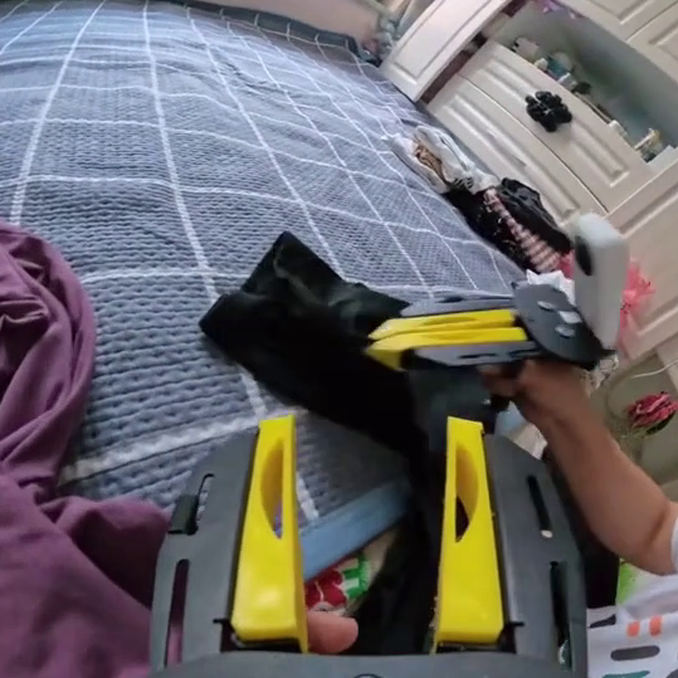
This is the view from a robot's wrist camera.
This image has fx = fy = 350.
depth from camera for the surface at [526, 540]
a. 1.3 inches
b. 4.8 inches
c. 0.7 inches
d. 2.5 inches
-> d. 2.5 inches
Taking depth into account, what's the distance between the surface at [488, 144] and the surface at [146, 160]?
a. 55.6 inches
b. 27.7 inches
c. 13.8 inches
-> a. 55.6 inches
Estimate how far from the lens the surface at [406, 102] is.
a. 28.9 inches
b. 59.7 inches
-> b. 59.7 inches
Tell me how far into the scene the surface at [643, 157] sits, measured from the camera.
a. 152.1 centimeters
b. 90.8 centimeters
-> b. 90.8 centimeters
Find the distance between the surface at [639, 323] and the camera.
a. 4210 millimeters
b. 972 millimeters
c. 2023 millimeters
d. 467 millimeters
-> b. 972 millimeters
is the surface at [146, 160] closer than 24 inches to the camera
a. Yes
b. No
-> a. Yes
